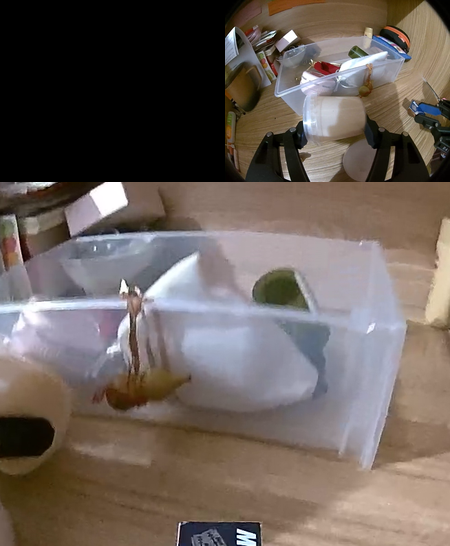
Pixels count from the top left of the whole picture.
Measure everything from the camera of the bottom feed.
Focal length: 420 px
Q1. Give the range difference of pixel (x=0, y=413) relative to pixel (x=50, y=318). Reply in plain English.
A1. Approximately -1.5 inches.

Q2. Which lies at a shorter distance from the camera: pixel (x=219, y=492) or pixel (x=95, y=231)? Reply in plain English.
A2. Pixel (x=219, y=492) sits closer.

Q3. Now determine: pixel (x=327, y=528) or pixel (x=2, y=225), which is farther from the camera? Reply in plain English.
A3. Pixel (x=2, y=225), it's more distant.

